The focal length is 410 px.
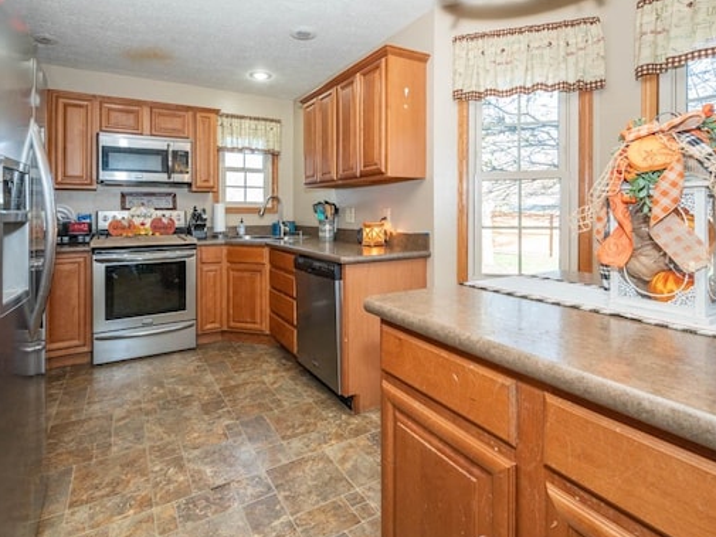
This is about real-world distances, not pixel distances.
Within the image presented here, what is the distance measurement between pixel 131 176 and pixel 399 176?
95.8 inches

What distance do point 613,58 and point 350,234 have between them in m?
2.09

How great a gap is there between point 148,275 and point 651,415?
339 centimetres

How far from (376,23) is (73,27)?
2.12 metres

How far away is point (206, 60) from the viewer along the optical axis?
337 cm

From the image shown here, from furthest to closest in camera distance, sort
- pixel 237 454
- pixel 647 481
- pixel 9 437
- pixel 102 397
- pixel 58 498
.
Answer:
pixel 102 397 → pixel 237 454 → pixel 58 498 → pixel 9 437 → pixel 647 481

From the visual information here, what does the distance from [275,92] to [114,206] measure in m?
1.98

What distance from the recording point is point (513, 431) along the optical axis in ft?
2.54

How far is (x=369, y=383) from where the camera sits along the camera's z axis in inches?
100

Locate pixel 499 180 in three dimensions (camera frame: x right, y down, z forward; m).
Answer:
(0.90, -0.56, 2.67)

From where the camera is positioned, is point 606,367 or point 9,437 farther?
point 9,437

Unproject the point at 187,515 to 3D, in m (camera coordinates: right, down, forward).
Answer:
(-0.67, 0.97, 1.57)

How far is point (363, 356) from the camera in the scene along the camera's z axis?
2.53 meters

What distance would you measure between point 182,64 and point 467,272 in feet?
9.67

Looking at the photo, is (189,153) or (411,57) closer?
(411,57)

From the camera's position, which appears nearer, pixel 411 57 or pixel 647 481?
pixel 647 481

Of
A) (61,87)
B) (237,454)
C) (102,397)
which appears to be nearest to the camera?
(237,454)

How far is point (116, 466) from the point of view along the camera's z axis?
6.08 feet

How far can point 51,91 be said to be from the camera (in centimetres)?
324

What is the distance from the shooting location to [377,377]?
257 cm

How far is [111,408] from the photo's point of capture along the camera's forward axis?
241cm

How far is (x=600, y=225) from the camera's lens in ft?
3.41

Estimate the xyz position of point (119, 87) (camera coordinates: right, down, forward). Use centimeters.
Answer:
(-219, -167, 364)
